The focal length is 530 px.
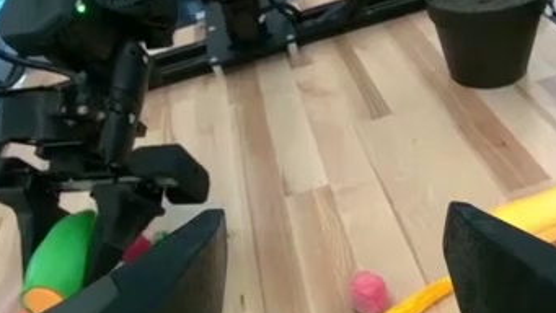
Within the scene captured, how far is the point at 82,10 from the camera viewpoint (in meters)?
0.375

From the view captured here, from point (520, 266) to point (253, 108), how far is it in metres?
0.573

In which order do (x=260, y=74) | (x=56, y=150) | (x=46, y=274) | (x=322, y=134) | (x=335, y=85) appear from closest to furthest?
(x=46, y=274) → (x=56, y=150) → (x=322, y=134) → (x=335, y=85) → (x=260, y=74)

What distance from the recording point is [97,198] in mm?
378

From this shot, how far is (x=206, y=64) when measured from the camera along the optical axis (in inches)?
29.14

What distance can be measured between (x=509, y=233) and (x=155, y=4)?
39.2 cm

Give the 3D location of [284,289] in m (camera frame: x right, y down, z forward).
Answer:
(0.005, 0.104, 0.419)

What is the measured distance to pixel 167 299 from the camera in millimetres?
71

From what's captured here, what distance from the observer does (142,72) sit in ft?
1.410

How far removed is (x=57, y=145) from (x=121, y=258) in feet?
0.315

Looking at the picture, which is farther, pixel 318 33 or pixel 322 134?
pixel 318 33

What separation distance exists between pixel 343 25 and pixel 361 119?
8.87 inches

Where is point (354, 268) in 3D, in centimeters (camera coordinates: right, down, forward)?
(6.0, 8.8, 41.8)

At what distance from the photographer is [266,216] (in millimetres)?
488

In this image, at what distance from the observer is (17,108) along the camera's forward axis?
14.35 inches

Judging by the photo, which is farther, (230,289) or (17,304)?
(17,304)

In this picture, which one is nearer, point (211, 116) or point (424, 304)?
point (424, 304)

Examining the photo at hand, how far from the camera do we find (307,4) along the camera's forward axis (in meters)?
0.847

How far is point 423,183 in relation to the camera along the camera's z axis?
1.552 feet

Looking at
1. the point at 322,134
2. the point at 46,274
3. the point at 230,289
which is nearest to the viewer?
the point at 46,274

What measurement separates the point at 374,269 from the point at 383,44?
1.212 feet

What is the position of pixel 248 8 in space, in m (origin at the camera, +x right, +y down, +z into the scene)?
(-0.039, -0.198, 0.704)

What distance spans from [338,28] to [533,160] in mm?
365
